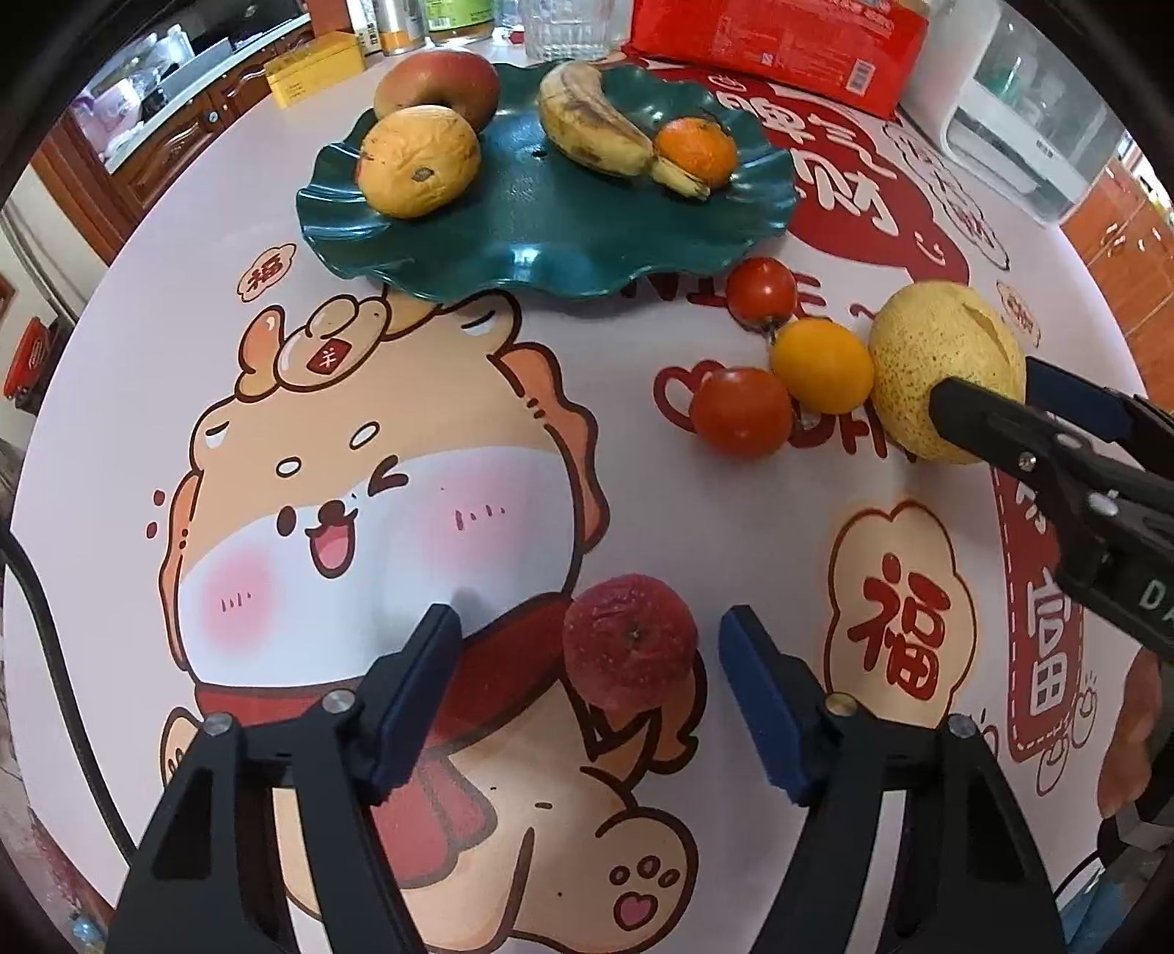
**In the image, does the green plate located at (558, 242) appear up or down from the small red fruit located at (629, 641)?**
up

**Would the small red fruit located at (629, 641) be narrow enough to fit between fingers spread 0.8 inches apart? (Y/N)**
N

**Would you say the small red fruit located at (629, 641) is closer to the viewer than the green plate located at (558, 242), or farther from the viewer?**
closer

